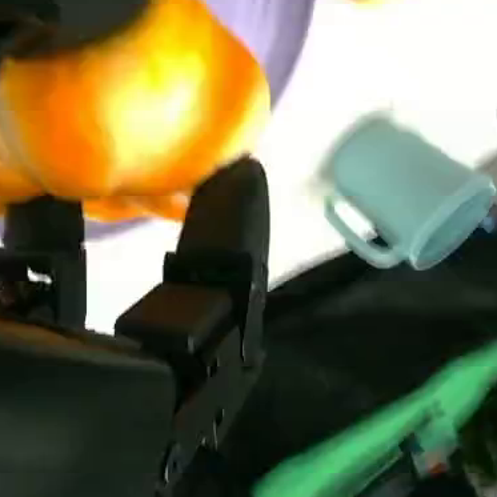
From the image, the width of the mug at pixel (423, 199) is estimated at 5 in.
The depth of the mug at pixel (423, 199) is 14 in.
